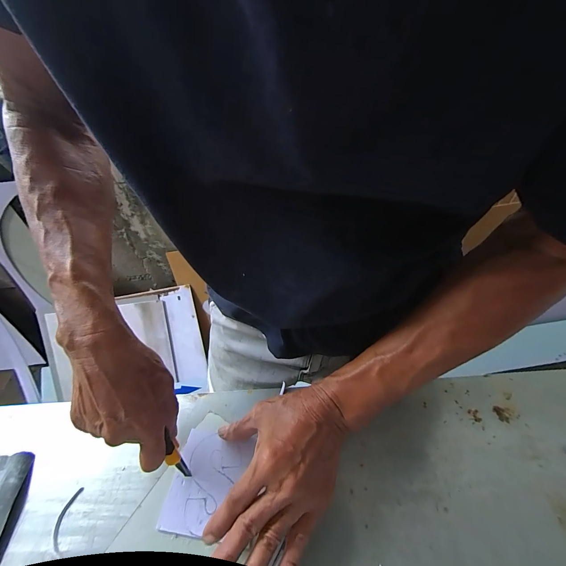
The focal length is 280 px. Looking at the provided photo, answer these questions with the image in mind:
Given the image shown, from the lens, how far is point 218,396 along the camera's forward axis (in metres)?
0.364

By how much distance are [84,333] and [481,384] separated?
0.434 m

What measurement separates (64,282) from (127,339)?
0.074 metres

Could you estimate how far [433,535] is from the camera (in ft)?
0.851

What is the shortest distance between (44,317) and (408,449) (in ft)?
4.193

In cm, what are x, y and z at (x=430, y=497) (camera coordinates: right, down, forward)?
(14.5, 21.0, 27.7)

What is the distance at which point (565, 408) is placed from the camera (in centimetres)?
32.6

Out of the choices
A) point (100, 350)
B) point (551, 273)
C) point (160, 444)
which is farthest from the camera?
point (160, 444)

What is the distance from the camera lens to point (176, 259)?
103.3 cm

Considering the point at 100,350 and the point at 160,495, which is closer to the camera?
the point at 100,350

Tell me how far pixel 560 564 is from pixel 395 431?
15.3cm

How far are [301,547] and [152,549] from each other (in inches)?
5.65

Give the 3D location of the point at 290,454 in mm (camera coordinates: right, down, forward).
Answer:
(6, 146, 240)

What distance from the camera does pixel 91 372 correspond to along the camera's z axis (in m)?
0.239

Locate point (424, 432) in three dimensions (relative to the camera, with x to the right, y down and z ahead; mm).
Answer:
(158, 167, 315)

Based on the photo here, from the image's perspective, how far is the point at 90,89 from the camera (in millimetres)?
184

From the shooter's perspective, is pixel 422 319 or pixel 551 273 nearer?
pixel 551 273

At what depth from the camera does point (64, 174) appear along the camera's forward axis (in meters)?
0.266

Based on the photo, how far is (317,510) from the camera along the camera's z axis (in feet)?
0.797

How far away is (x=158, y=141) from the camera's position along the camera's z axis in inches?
7.99

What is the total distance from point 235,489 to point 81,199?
0.301 metres

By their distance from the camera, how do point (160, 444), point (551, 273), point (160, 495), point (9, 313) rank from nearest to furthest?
point (551, 273) → point (160, 444) → point (160, 495) → point (9, 313)

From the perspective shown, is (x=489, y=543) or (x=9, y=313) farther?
(x=9, y=313)
